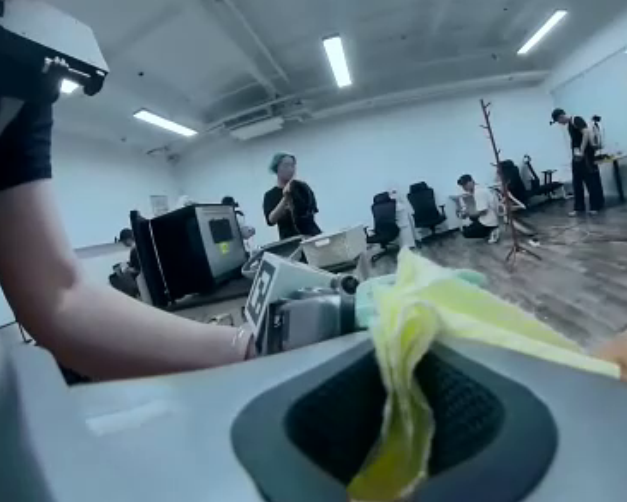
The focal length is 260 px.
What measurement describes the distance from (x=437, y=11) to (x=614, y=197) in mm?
4326

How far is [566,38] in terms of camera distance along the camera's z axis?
2.09m

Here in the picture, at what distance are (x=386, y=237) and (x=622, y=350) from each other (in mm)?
4164

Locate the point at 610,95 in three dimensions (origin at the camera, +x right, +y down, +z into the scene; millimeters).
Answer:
(4415, -2317, 1762)

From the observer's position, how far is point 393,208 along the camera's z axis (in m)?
4.32

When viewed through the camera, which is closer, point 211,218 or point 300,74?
point 211,218

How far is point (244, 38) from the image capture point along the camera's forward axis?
2892 millimetres

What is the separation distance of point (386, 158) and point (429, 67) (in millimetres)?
2006

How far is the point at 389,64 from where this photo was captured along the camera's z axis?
3.87m

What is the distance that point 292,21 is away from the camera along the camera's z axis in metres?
2.80

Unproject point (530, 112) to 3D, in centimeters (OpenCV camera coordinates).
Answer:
(413.3, -269.8, 339.2)

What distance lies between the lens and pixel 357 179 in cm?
469.3

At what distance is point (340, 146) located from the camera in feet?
15.38

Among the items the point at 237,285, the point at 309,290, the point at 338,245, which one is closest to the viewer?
the point at 309,290

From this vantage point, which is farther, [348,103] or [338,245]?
[348,103]

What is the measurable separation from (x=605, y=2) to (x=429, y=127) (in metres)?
3.80

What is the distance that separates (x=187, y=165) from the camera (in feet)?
18.41

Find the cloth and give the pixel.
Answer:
[410, 357]
